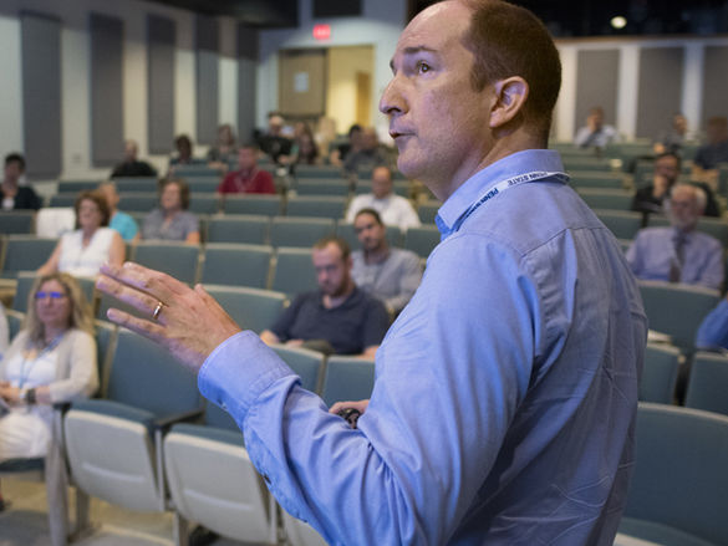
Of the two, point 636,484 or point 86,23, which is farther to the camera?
point 86,23

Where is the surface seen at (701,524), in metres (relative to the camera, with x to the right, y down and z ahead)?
(0.94, 0.70, 2.07)

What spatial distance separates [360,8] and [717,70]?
6.60m

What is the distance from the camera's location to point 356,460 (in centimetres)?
63

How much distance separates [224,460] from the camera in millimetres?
2407

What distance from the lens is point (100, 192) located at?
200 inches

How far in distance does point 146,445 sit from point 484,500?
214cm

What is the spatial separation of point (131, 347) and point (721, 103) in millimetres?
13119

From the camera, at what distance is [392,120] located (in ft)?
2.81

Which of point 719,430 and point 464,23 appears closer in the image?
point 464,23

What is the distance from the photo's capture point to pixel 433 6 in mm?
841

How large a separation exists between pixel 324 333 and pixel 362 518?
2.95 meters

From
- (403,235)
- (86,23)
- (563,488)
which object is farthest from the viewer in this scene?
(86,23)

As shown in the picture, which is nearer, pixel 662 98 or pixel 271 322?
pixel 271 322

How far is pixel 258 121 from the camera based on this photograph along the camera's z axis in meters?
15.1

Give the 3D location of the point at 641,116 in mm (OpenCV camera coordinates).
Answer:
(5200, -2941, 13845)

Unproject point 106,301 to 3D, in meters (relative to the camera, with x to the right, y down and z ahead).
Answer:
(-1.46, 0.16, 4.10)

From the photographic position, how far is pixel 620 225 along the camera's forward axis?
5293 millimetres

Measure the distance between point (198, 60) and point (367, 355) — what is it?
1073 centimetres

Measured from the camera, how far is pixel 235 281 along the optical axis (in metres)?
4.55

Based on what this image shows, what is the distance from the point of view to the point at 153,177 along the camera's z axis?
29.6ft

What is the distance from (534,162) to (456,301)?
0.76 ft

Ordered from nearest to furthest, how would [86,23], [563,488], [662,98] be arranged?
[563,488], [86,23], [662,98]
